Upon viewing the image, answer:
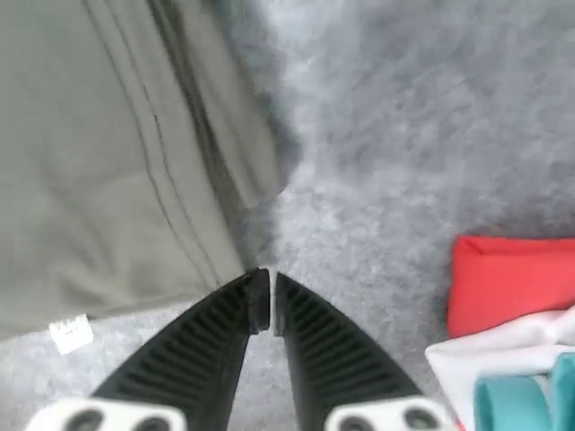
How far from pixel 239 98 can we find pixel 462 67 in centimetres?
7.5

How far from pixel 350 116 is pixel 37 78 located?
0.361 ft

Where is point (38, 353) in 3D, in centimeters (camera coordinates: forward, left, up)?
(21.0, 13.4, -7.1)

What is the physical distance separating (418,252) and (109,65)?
0.136m

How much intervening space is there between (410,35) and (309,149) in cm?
5.0

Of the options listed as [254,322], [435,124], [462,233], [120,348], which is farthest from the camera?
[120,348]

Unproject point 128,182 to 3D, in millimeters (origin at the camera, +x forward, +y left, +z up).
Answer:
(159, 66, 13)

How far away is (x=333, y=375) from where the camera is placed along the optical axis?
0.289 feet

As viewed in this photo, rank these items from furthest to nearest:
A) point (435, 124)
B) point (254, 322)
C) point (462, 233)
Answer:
point (462, 233), point (435, 124), point (254, 322)

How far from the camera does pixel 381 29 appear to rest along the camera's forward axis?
0.129 metres

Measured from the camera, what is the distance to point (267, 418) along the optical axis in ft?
0.735

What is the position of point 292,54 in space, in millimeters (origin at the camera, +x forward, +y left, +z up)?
(134, 1, 53)

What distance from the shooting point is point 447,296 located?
0.587ft

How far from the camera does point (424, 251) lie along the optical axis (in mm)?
168

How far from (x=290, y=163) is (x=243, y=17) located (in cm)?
5.1

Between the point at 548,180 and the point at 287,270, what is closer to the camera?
the point at 548,180

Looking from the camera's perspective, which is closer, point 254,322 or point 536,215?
point 254,322

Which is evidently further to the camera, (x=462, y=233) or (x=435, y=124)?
(x=462, y=233)

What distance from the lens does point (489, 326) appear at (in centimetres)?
16.2

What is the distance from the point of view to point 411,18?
0.418 ft

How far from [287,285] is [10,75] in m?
0.121

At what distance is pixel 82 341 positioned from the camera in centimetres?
20.4

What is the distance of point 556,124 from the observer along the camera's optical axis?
13.9 centimetres
